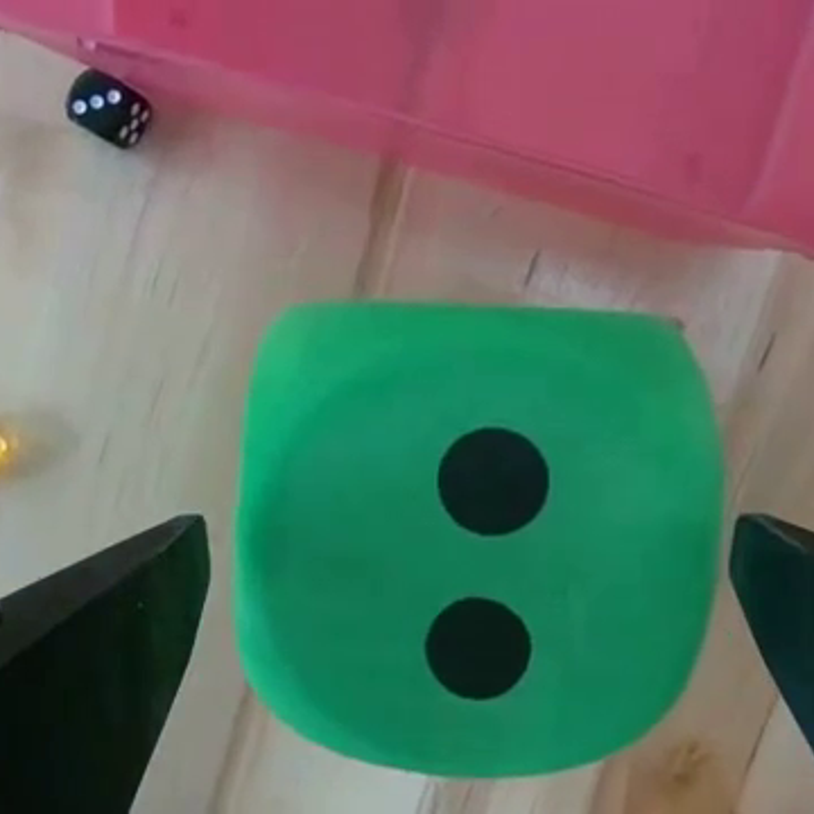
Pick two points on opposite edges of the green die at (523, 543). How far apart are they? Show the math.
True size ≈ 7.1 cm
Endpoints: (237, 530), (720, 552)
Size in pixels = √((720 − 237)² + (552 − 530)²) = 484 px
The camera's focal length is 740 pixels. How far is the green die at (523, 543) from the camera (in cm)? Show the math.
Depth = focal length × true size ÷ size in pixels = 740 × 7.1 ÷ 484 = 10.9 cm
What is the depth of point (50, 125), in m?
0.18
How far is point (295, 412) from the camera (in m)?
0.10
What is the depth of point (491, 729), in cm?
11.3
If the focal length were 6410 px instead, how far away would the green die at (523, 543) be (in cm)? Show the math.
Depth = focal length × true size ÷ size in pixels = 6410 × 7.1 ÷ 484 = 94.0 cm
